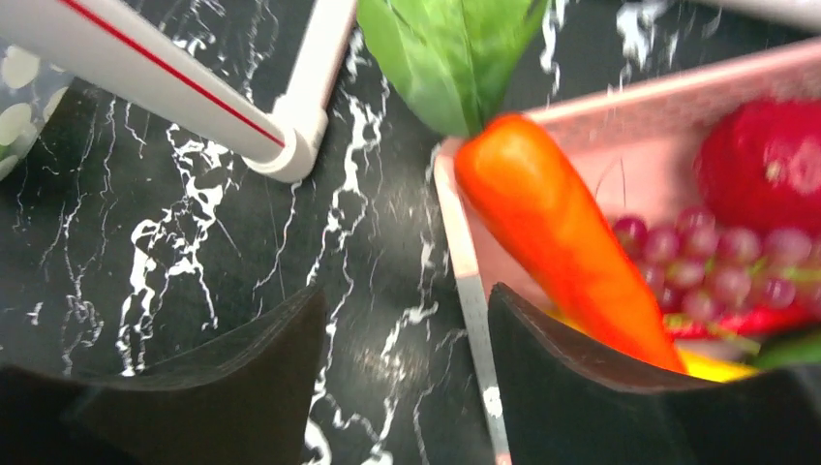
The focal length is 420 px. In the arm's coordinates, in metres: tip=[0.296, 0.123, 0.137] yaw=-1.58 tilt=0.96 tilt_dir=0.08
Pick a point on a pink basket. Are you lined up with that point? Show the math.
Pink basket: at (628, 135)
Where the gripper would land if lowered vertically: (427, 282)
Error right in the image ~ 0.117 m
Error up in the image ~ 0.084 m
Image right, in the arm's axes = (cos(yaw), sin(yaw)) = (cos(-1.58), sin(-1.58)) = (-0.009, -1.000)
Image up, in the arm's axes = (-sin(yaw), cos(yaw)) = (1.000, -0.009)
Move = error right * image right + error up * image up = 0.117 * (-0.009, -1.000) + 0.084 * (1.000, -0.009) = (0.083, -0.118) m
New position = tip + move = (0.296, 0.123) + (0.083, -0.118) = (0.379, 0.005) m
Distance to move = sqrt(0.083**2 + (-0.118)**2) = 0.144 m
Lined up (within 0.02 m)? 0.144 >= 0.02, so no
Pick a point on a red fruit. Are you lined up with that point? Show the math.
Red fruit: at (756, 165)
Where the gripper would land if lowered vertically: (427, 282)
Error right in the image ~ 0.161 m
Error up in the image ~ 0.057 m
Image right, in the arm's axes = (cos(yaw), sin(yaw)) = (cos(-1.58), sin(-1.58)) = (-0.009, -1.000)
Image up, in the arm's axes = (-sin(yaw), cos(yaw)) = (1.000, -0.009)
Move = error right * image right + error up * image up = 0.161 * (-0.009, -1.000) + 0.057 * (1.000, -0.009) = (0.056, -0.162) m
New position = tip + move = (0.296, 0.123) + (0.056, -0.162) = (0.352, -0.039) m
Distance to move = sqrt(0.056**2 + (-0.162)**2) = 0.171 m
Lined up (within 0.02 m)? 0.171 >= 0.02, so no
